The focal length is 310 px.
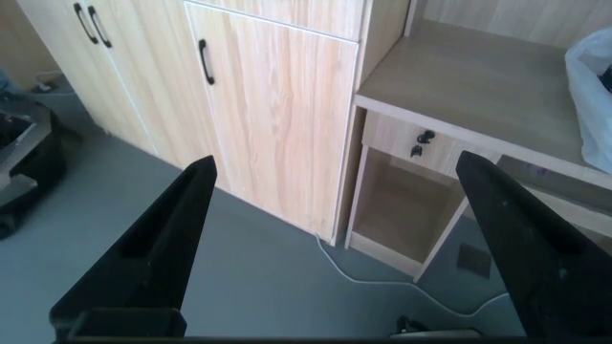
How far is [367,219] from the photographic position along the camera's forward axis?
3.464 ft

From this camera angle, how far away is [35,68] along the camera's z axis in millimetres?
1526

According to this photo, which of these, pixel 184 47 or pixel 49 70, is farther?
pixel 49 70

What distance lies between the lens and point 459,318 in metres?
0.963

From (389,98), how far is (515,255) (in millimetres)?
572

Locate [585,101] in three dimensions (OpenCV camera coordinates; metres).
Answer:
(0.497, -0.137, 0.550)

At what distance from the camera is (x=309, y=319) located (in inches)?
37.91

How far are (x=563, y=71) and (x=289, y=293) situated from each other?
0.940 m

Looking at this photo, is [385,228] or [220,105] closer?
[220,105]

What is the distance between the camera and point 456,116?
0.595 metres

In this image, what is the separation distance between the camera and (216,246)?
1117 millimetres

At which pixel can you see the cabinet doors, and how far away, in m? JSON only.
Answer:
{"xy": [277, 105], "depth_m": 0.744}

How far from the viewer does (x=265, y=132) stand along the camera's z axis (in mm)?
830

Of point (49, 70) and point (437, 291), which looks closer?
point (437, 291)

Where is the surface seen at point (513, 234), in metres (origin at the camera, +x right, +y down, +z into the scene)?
(0.062, 0.017, 0.093)

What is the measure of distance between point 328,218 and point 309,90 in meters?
0.437

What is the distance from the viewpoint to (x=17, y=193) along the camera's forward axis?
1.065 metres

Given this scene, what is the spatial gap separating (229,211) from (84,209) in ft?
1.870
